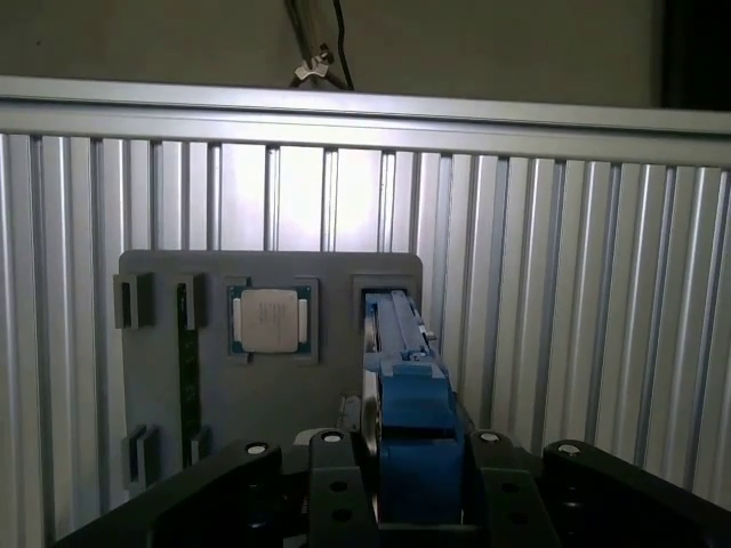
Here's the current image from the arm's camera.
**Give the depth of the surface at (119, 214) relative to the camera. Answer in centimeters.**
The surface at (119, 214) sits about 30.8 centimeters away.

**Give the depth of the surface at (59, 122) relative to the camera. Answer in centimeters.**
The surface at (59, 122) sits about 30.1 centimeters away.

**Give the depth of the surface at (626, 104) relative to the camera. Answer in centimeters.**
The surface at (626, 104) sits about 109.2 centimeters away.

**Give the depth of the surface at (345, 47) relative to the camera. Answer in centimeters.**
The surface at (345, 47) sits about 105.9 centimeters away.

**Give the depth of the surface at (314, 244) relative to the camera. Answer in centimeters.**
The surface at (314, 244) sits about 31.2 centimeters away.

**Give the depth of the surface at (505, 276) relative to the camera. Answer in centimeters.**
The surface at (505, 276) sits about 31.9 centimeters away.

